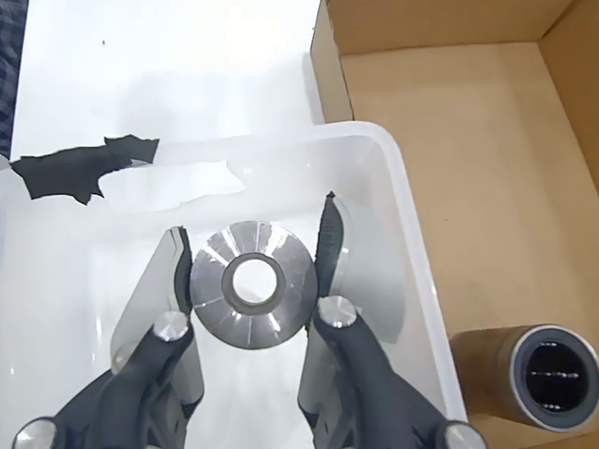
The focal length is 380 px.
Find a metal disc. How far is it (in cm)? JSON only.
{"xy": [239, 321], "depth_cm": 10.7}
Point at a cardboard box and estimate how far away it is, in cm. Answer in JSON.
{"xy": [591, 140], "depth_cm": 27.2}
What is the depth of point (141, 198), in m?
0.212
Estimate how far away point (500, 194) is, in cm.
27.2
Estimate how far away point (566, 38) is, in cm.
28.2
